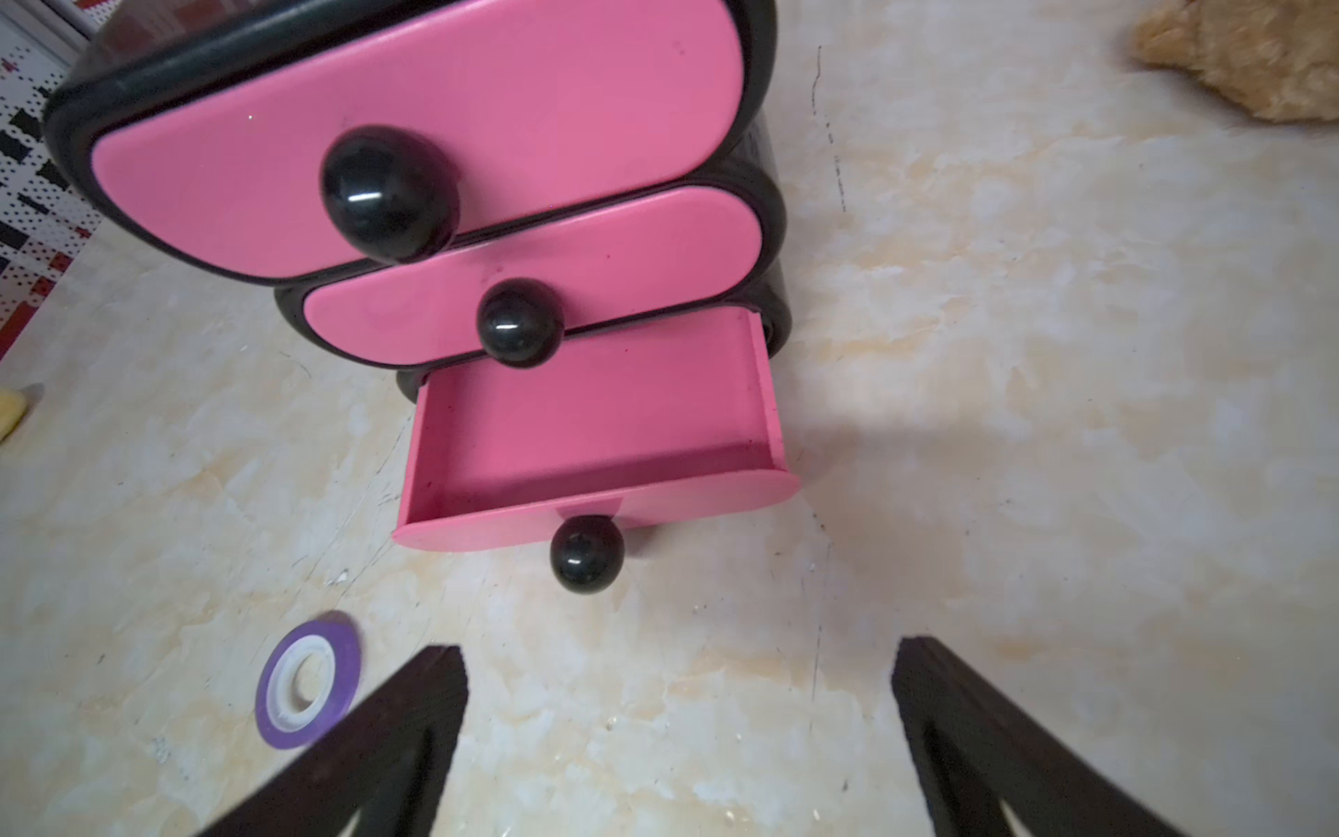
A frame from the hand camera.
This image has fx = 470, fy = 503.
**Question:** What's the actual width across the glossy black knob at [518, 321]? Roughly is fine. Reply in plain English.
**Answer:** Something like 3 cm.

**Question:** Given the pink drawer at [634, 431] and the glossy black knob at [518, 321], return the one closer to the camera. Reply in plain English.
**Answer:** The glossy black knob, I think.

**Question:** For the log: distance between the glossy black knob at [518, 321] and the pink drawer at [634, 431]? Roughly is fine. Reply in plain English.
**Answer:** Estimated: 9 cm.

